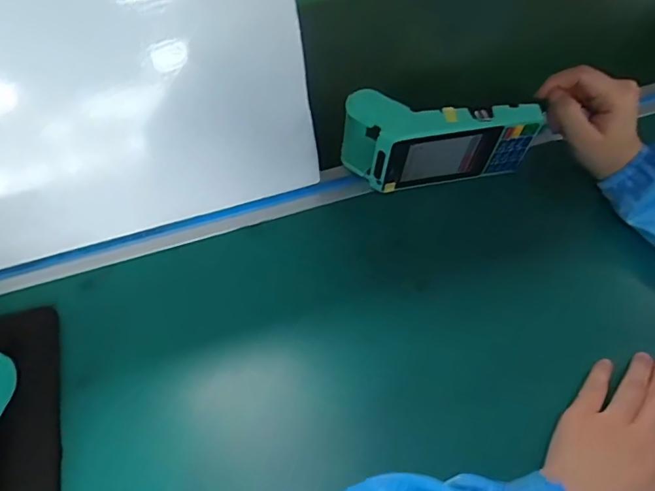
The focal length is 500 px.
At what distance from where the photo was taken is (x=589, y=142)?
413 millimetres

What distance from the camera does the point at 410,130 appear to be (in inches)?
16.18

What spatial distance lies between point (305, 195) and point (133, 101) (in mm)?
170

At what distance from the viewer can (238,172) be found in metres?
0.472

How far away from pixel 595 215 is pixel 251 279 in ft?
1.015

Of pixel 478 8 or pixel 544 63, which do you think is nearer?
pixel 478 8

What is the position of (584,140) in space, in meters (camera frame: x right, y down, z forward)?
(0.214, -0.088, 0.416)

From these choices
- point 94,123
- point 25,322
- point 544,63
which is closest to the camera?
point 25,322

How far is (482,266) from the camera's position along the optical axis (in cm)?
45.7

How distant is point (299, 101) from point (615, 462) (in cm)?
35.5

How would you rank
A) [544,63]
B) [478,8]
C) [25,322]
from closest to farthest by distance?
[25,322] < [478,8] < [544,63]

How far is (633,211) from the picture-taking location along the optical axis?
1.372ft

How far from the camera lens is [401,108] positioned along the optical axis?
42.0 centimetres

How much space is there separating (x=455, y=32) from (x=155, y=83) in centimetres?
56.7

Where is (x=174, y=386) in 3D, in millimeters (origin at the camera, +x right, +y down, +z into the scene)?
(-125, 115, 405)

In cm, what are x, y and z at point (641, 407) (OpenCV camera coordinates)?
(20.9, 10.8, 33.2)

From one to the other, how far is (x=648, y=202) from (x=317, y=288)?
11.22 inches

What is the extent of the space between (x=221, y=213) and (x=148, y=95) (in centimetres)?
11.8

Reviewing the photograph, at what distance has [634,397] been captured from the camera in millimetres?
334

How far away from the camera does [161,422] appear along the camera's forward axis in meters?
0.392

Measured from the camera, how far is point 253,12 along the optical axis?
38.2 cm

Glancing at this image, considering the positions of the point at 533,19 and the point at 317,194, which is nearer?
the point at 317,194

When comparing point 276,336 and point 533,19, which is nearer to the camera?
point 276,336
